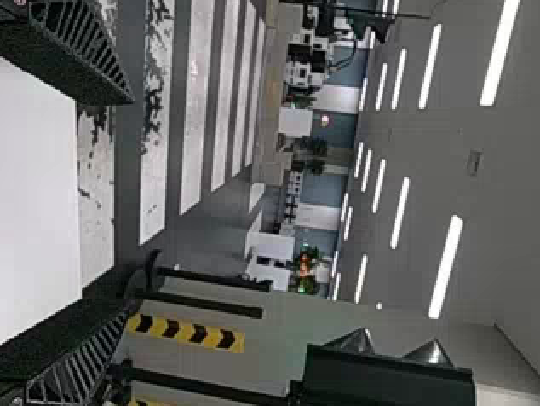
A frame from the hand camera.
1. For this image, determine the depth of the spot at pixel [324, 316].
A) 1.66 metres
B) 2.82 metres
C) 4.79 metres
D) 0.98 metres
B) 2.82 metres
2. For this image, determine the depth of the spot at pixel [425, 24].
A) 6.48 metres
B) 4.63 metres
A) 6.48 metres
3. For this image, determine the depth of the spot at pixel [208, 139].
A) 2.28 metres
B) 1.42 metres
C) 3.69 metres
C) 3.69 metres
